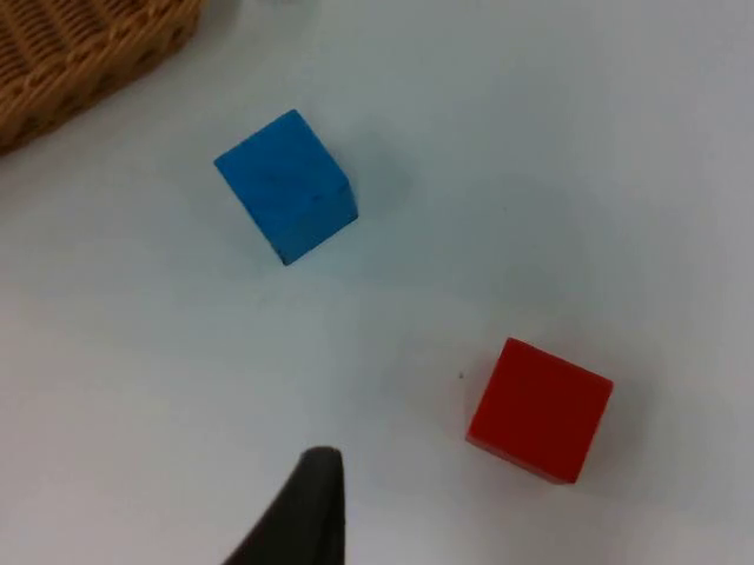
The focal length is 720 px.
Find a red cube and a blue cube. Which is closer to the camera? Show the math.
Red cube: at (543, 405), depth ≈ 31.1 cm
Blue cube: at (284, 175), depth ≈ 35.1 cm
Comparison: 31.1 < 35.1
Closer to the camera: red cube
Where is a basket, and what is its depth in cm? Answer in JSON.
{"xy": [64, 75], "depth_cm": 36.2}
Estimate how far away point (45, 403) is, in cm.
38.1
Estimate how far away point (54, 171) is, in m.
0.417
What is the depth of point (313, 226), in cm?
36.6
